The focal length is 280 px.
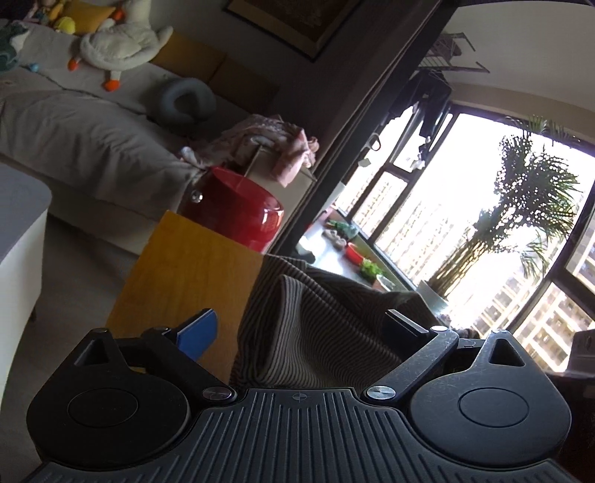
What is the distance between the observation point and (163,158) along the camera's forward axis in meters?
0.835

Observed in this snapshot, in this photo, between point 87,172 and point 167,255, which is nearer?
point 167,255

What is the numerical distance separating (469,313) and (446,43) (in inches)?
99.60

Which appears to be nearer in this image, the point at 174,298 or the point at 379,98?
the point at 174,298

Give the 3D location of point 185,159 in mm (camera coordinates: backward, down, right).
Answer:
(-907, -308, -403)

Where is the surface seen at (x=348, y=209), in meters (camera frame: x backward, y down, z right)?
(-3.998, -0.524, 0.726)

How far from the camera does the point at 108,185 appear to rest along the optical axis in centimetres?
75.9

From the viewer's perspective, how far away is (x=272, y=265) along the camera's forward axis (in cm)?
18.3

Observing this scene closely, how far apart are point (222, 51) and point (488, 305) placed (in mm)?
2603

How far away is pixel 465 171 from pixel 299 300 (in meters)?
2.991

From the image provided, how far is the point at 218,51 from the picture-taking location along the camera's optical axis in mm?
1273

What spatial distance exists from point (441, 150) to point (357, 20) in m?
2.005

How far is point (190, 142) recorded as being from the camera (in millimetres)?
1146

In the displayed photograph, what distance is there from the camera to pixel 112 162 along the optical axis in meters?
0.733

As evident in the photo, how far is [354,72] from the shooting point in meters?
1.121

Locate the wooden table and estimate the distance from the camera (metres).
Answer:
[194, 268], 0.332 metres

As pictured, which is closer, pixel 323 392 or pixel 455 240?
pixel 323 392

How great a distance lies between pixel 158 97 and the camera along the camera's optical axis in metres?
1.099
